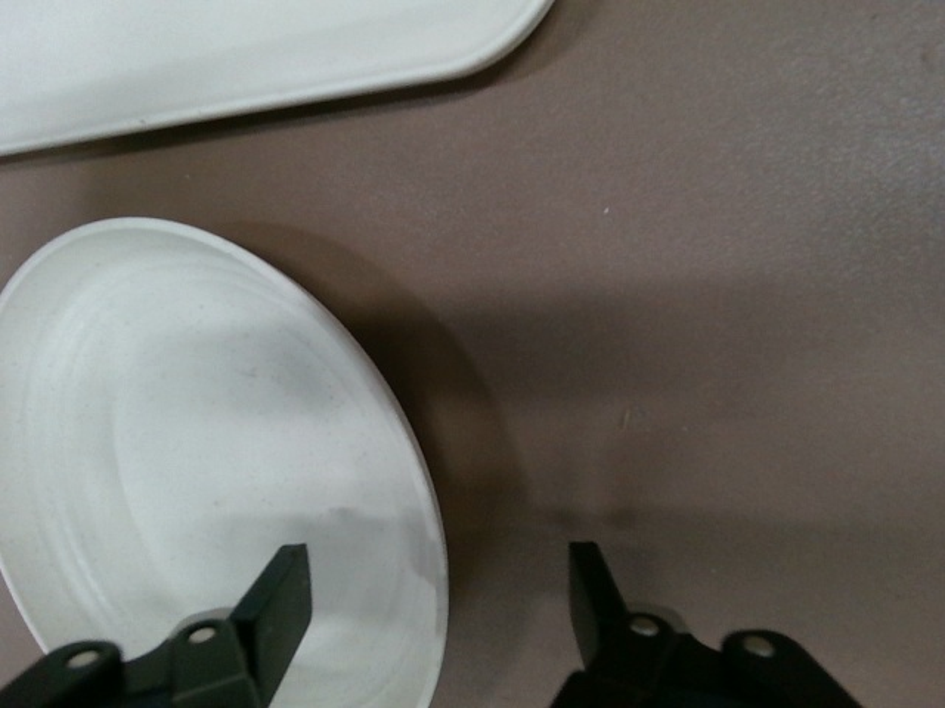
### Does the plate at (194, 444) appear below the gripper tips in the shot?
No.

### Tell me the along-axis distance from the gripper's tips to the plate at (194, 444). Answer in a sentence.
The remaining forward travel before the fingers are even with the plate at (194, 444) is 45 mm.

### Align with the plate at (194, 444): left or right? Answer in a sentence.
Compared with the jaws, the plate at (194, 444) is off to the left.

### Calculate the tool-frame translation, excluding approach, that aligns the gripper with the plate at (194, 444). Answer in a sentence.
Move the gripper 90 mm to the left and 23 mm up.

